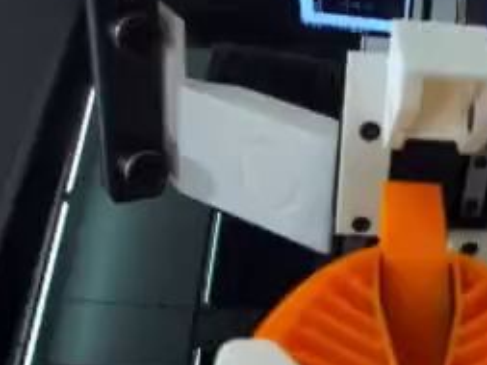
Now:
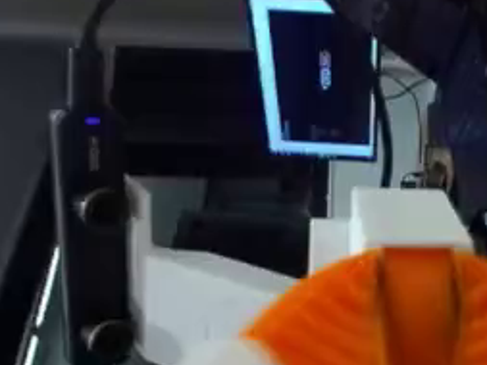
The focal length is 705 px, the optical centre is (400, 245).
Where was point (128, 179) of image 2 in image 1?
[161, 7]
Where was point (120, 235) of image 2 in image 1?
[154, 64]
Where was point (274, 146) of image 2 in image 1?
[305, 17]
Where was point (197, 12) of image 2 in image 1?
out of view
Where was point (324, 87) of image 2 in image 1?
out of view
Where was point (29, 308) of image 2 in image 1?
[59, 175]
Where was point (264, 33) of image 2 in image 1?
out of view
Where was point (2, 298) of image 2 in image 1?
[34, 159]
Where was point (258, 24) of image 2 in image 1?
out of view
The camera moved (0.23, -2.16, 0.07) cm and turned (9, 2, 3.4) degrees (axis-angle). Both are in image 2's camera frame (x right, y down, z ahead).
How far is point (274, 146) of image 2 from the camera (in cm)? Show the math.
Same point in image 1: (305, 17)
Lens distortion: small
With the camera's turn undone = (305, 17) rotated by (-9, -2, -3.4) degrees = (274, 140)
Shift in y = 140 - 146 = -6 px, too small to triangulate
Depth by eye ~ 239.7 cm
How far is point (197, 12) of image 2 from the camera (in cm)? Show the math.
Same point in image 1: out of view, so can't triangulate
Depth by eye ~ 326.9 cm
